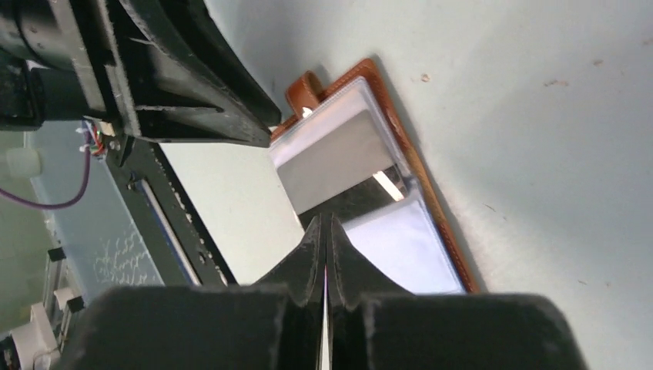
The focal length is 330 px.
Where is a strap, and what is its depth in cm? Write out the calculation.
Pixel: (303, 92)
Endpoints: (291, 107), (320, 82)
Size in the image = √((320 - 291)² + (107 - 82)²) = 38 px
True size ≈ 2.4 cm
Distance = focal length × true size / size in the image = 330 × 2.4 / 38 = 20.8 cm
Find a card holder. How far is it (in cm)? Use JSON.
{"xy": [325, 181], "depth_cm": 21.8}
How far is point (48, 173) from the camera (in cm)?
69.0
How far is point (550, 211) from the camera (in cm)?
14.8
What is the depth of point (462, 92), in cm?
16.3
